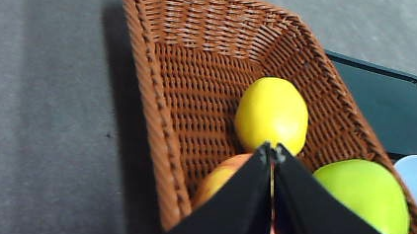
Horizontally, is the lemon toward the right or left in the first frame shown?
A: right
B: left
A: right
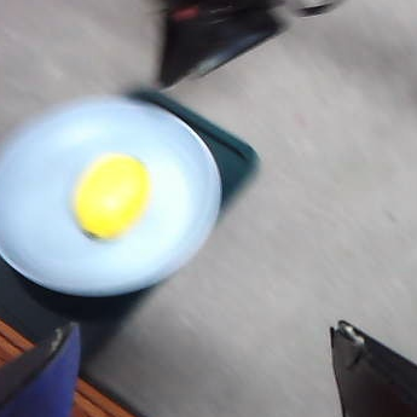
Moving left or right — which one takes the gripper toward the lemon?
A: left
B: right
A: left
